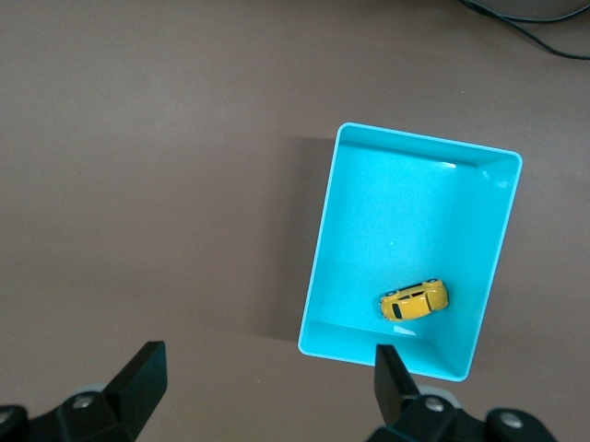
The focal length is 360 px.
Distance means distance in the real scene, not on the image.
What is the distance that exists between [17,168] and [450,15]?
731 millimetres

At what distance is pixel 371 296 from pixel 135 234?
1.330ft

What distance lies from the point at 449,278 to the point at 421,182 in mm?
159

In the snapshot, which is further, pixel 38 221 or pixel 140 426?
pixel 38 221

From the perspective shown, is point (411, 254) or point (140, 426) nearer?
point (140, 426)

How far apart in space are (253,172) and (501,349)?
0.505 metres

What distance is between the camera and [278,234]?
58.1 cm

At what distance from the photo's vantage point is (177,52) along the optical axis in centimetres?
55.4

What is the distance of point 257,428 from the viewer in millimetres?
622

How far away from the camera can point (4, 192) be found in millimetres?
590

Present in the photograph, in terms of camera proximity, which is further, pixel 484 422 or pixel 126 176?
pixel 126 176

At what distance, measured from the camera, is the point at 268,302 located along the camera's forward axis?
0.594 metres

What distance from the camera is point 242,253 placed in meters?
0.587

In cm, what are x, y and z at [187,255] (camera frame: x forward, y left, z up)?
(59.0, 18.1, -5.5)

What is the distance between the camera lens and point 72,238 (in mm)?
595

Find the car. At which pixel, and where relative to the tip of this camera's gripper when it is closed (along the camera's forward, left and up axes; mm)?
(414,300), offset (381, -190, -60)

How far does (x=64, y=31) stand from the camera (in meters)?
0.557

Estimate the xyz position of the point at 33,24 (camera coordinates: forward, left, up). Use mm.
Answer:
(557, 415, 312)
